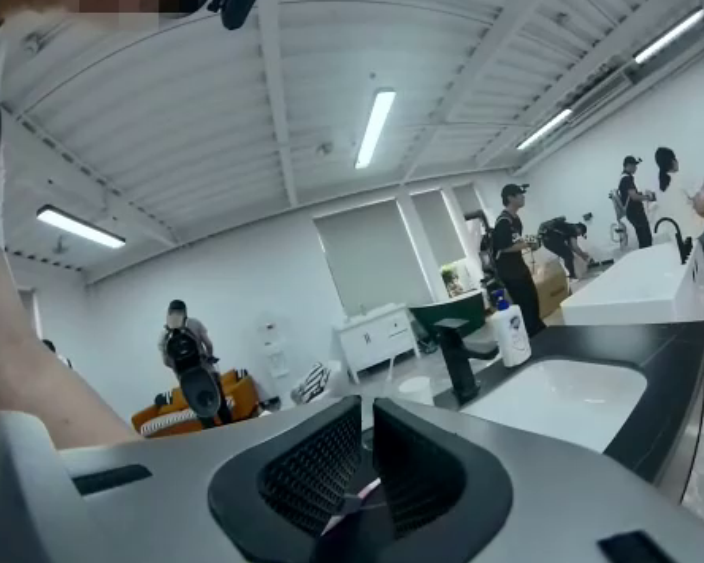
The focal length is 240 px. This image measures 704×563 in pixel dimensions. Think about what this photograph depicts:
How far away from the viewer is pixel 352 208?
385.1 cm

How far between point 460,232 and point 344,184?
2.32 metres

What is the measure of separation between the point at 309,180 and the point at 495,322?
326.5 cm

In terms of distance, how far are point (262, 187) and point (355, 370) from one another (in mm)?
2737

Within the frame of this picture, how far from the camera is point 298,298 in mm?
3455

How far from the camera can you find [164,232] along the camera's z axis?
9.256ft

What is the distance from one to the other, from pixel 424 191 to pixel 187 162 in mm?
3711

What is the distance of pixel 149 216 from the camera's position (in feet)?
8.29

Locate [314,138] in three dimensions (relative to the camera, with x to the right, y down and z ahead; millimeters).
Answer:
(-435, -1601, 2437)

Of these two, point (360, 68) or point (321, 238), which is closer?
point (360, 68)

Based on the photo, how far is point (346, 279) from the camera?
3.67 m

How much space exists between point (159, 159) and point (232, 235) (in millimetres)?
1669

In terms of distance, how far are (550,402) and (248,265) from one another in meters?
3.63

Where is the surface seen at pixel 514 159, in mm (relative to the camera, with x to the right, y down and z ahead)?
(3408, -2600, 4067)

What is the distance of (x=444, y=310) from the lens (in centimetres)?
311.8

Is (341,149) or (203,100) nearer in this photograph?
(203,100)

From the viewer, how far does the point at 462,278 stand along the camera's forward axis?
421.5cm

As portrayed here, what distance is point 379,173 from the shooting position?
3709mm

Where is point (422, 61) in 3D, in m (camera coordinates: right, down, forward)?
(0.619, -2.042, 1.669)

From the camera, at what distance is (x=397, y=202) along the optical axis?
4021 mm

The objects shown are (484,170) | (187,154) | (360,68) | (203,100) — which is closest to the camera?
(203,100)

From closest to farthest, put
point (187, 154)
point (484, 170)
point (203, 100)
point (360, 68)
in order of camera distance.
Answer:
point (203, 100)
point (360, 68)
point (187, 154)
point (484, 170)

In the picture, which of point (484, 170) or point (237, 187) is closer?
point (237, 187)
